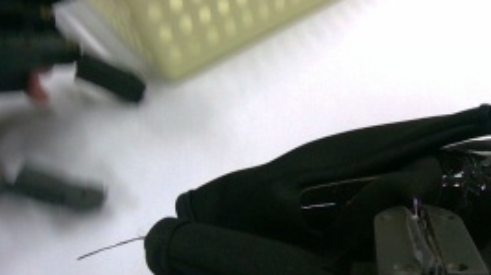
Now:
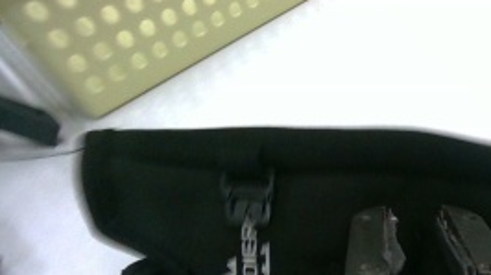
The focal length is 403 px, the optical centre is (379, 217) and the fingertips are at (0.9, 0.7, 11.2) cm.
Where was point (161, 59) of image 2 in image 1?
[229, 34]
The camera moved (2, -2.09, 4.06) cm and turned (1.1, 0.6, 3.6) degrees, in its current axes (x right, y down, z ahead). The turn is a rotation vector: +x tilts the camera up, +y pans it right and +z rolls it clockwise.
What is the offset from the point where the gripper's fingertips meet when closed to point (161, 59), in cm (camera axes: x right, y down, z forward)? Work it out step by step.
In image 1: (229, 34)
Lens distortion: small
Corrected for the turn = (229, 34) rotated by (-1.1, -0.6, -3.6) degrees = (215, 52)
Shift in x = 215 - 161 = 54 px
Pixels from centre = 215 - 379 = -164 px
Depth = (focal length · move right - pixels from centre · move ahead) / shift = (403 · 2 - (-164) · 4.06) / 54 = (806 - (-665.84)) / 54 = 1471.84 / 54 = 27.3 cm
Right of the camera ≈ -15.0 cm
Down from the camera ≈ -10.7 cm
From the fingertips = (right, down, depth) - fingertips = (-15.0, -10.7, 27.3) - (0.9, 0.7, 11.2) = (-15.9, -11.4, 16.1) cm
Between the fingers? no
